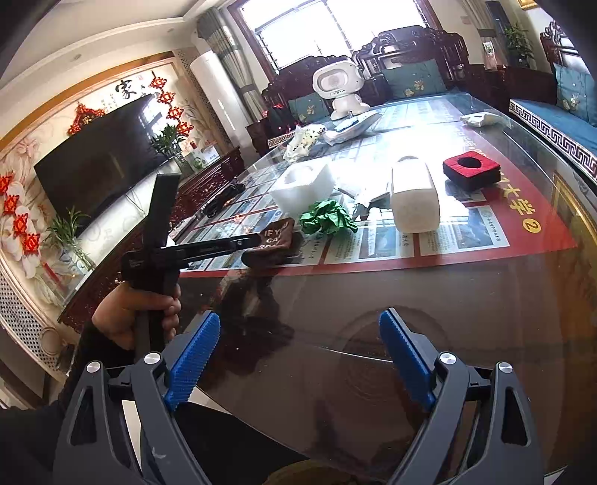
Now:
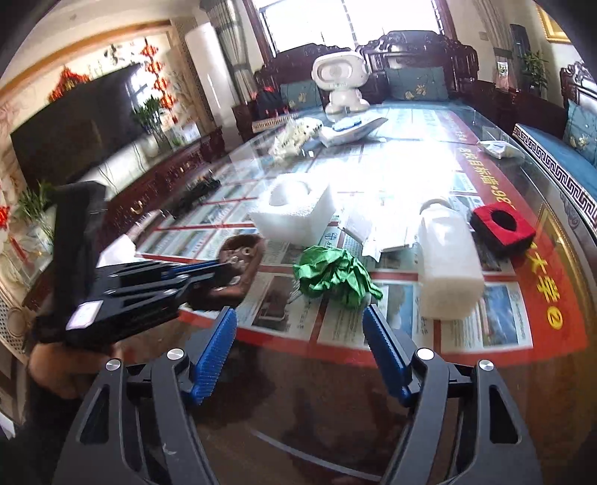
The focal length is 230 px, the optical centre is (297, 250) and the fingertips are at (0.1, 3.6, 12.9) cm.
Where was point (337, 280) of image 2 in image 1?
[322, 217]
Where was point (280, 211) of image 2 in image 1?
[290, 186]
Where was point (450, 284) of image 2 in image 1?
[409, 198]
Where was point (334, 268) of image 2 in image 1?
[324, 212]
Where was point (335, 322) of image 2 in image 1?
[336, 250]
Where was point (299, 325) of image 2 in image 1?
[310, 256]
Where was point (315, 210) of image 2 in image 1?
[316, 181]
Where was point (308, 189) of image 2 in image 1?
[311, 169]
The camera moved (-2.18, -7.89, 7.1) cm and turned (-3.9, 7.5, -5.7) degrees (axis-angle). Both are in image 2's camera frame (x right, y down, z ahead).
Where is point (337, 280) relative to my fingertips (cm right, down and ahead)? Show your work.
In image 1: (322, 217)
Lens distortion: small
Corrected for the turn = (322, 217) rotated by (3.9, -7.5, 5.7) degrees = (296, 202)
Shift in y = 202 - 280 = -78 px
Pixels from centre = 202 - 250 = -48 px
Depth = (focal length * move down - pixels from centre * move ahead) / shift = (230 * (-7.89) - (-48) * 7.1) / (-78) = (-1814.7 - (-340.8)) / (-78) = -1473.9 / (-78) = 18.9 cm
Right of the camera = (x - centre x) * depth / focal length = (337 - 297) * 18.9 / 230 = 3.3 cm
Down from the camera = (y - centre y) * depth / focal length = (280 - 250) * 18.9 / 230 = 2.5 cm
From the fingertips = (right, down, depth) - fingertips = (3.3, 2.5, 18.9) - (0.1, 3.6, 12.9) = (3.2, -1.1, 6.0) cm
Between the fingers? no
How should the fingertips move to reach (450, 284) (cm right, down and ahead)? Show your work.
In image 1: (409, 198)
Lens distortion: too large to triangulate
Depth ≈ 13.3 cm
Right of the camera ≈ 10.7 cm
Down from the camera ≈ 2.3 cm
From the fingertips = (right, down, depth) - fingertips = (10.7, 2.3, 13.3) - (0.1, 3.6, 12.9) = (10.6, -1.3, 0.4) cm
Between the fingers? no
